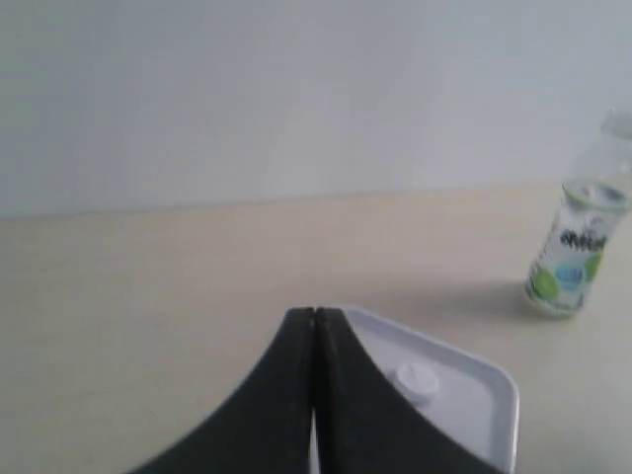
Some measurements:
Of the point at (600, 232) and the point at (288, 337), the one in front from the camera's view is the point at (288, 337).
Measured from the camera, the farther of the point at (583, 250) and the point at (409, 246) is the point at (409, 246).
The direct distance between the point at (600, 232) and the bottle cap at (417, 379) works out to 24.3 cm.
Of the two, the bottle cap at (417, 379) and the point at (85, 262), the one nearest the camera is the bottle cap at (417, 379).
